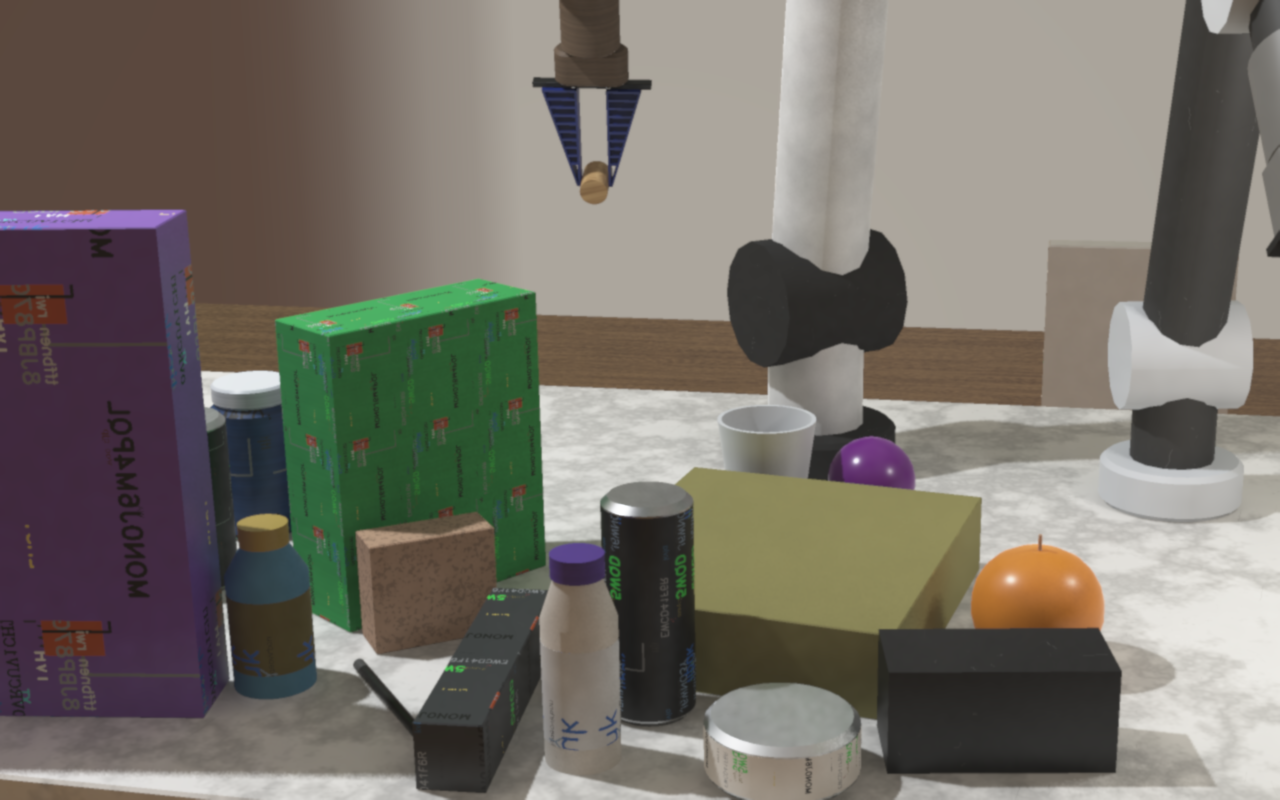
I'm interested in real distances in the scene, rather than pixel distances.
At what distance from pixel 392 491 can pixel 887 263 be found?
0.473 m

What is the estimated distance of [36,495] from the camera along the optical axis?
1.014 meters

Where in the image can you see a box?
(819, 577)

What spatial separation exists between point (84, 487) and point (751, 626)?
391 millimetres

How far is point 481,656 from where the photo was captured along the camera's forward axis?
1.027m

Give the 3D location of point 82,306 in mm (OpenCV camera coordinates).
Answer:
(-307, -52, 980)

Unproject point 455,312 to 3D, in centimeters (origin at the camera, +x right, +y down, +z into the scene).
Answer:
(-12.1, -5.8, 117.0)

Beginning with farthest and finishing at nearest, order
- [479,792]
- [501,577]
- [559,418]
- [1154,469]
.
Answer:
[559,418]
[1154,469]
[501,577]
[479,792]

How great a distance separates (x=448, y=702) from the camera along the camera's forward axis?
0.970 metres

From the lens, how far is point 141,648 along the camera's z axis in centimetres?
103.6

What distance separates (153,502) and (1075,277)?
315.3 centimetres

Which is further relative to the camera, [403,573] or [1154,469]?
[1154,469]

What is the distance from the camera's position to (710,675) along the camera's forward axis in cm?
106.0

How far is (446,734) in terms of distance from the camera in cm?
94.7

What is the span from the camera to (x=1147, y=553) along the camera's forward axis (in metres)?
1.269

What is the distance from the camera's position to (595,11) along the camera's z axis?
5.459 ft

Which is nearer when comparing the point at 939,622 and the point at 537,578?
the point at 939,622

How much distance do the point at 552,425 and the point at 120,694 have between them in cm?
61.6
